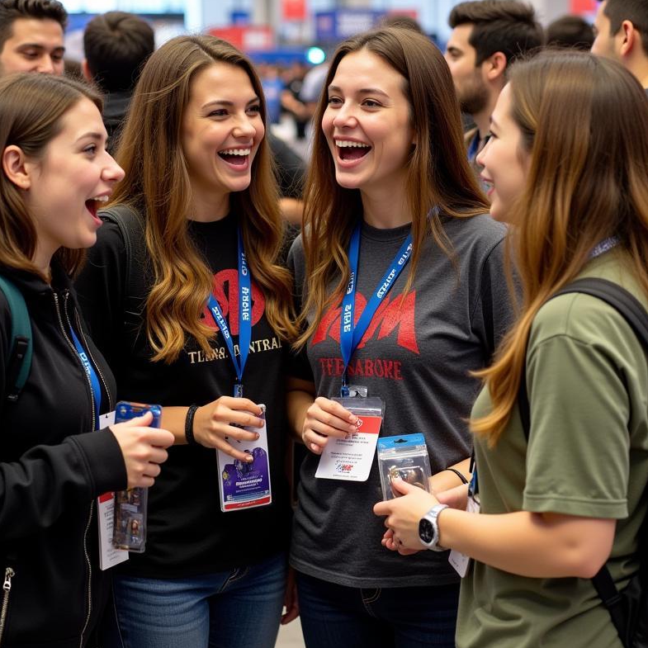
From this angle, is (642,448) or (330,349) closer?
(642,448)

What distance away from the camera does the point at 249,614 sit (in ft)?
7.31

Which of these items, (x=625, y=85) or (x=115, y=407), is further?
(x=115, y=407)

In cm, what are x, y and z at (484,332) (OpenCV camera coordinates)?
(29, 1, 204)

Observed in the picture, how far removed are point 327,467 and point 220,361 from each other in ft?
0.95

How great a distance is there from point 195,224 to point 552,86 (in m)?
0.92

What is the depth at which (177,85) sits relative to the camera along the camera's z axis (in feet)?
7.18

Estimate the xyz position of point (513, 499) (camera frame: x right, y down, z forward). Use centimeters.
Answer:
(26, 24, 159)

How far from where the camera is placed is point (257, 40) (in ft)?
72.1

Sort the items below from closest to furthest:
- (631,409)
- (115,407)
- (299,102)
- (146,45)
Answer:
(631,409)
(115,407)
(146,45)
(299,102)

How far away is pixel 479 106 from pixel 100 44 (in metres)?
1.51

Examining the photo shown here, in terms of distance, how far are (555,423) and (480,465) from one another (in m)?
0.23

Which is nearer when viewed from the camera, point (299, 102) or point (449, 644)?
point (449, 644)

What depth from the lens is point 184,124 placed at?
2.21m

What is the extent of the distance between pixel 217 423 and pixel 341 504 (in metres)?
0.27

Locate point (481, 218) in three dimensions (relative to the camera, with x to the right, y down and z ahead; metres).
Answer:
(0.29, -0.20, 2.13)

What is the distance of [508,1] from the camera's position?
4.65 meters

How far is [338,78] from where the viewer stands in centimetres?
217

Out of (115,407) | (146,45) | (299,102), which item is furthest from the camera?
(299,102)

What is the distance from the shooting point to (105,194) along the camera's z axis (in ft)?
6.17

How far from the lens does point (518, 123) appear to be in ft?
5.22

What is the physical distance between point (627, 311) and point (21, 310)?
88 centimetres

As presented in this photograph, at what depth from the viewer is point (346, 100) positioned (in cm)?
215
